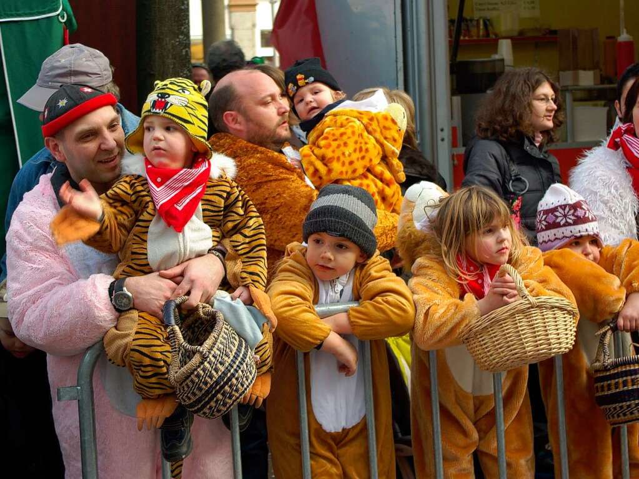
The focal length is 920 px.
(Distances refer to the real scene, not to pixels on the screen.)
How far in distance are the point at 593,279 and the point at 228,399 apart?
1.58m

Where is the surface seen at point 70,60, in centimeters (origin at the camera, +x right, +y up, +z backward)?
(-111, 79, -409)

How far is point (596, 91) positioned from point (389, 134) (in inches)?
203

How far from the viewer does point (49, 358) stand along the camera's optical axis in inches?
130

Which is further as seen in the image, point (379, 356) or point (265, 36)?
point (265, 36)

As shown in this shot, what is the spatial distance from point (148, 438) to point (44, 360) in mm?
1072

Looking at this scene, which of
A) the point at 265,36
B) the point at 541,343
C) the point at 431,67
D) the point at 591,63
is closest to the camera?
the point at 541,343

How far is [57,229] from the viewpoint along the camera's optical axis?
2.91 m

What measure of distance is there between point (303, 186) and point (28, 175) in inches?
46.5

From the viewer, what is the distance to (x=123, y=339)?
9.77ft

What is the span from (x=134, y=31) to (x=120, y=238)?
14.8 feet

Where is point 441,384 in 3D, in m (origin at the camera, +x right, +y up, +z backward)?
(0.47, -0.55, -3.53)

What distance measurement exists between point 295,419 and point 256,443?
0.36 metres

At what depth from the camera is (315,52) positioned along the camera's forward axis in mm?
6258

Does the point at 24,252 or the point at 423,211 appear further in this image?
the point at 423,211

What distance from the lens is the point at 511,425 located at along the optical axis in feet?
11.8

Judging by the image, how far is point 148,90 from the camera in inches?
239

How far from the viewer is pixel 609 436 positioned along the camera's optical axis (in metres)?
3.65

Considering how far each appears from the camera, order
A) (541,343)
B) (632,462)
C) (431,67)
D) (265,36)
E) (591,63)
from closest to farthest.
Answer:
(541,343) → (632,462) → (431,67) → (591,63) → (265,36)

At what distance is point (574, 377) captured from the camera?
3678mm

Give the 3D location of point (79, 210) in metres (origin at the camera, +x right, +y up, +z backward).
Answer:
(-0.76, 0.09, -2.92)

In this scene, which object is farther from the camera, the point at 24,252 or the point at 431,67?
the point at 431,67

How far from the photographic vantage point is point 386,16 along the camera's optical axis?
597cm
